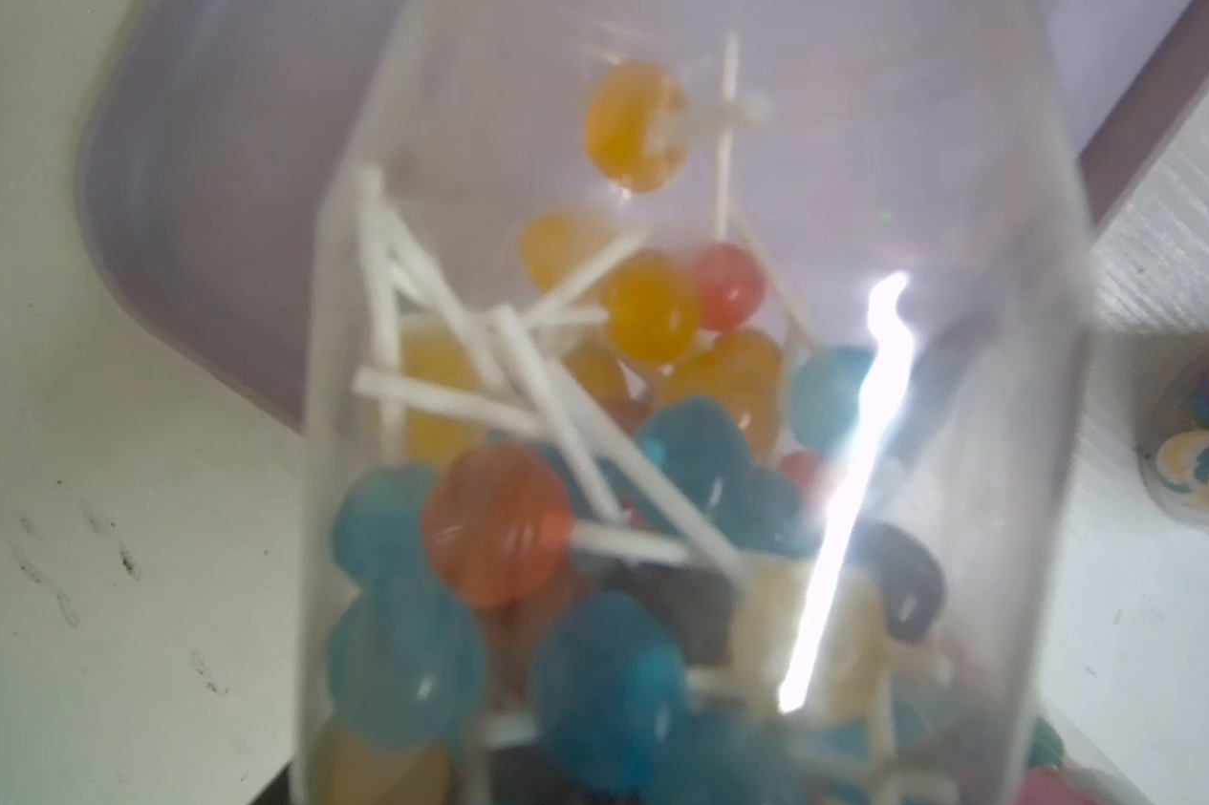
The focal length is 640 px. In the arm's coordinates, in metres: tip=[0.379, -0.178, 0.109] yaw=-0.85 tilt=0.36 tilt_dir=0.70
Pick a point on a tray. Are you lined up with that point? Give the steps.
Tray: at (202, 114)
Spot straight below the gripper: (619, 530)
Gap right in the image ≈ -0.109 m
Gap up in the image ≈ 0.109 m
Image right, in the arm's axes = (cos(yaw), sin(yaw)) = (cos(-0.85), sin(-0.85)) = (0.660, -0.751)
Image up, in the arm's axes = (-sin(yaw), cos(yaw)) = (0.751, 0.660)
Move = gap right × image right + gap up × image up = -0.109 × (0.660, -0.751) + 0.109 × (0.751, 0.660) = (0.010, 0.154) m
New position = tip + move = (0.379, -0.178) + (0.010, 0.154) = (0.389, -0.024) m
Length of the move = √(0.010² + 0.154²) = 0.154 m
Lined up (within 0.02 m)? 0.154 ≥ 0.02, so no
